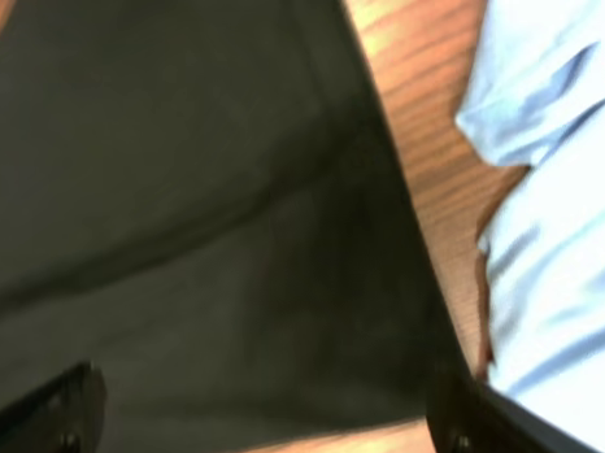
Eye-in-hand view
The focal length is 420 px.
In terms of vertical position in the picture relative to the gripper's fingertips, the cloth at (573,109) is further up.
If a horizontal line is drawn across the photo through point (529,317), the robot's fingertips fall below it.
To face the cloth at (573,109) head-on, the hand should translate 0.116 metres to the right and 0.048 metres up.
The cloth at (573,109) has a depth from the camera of 0.157 metres.
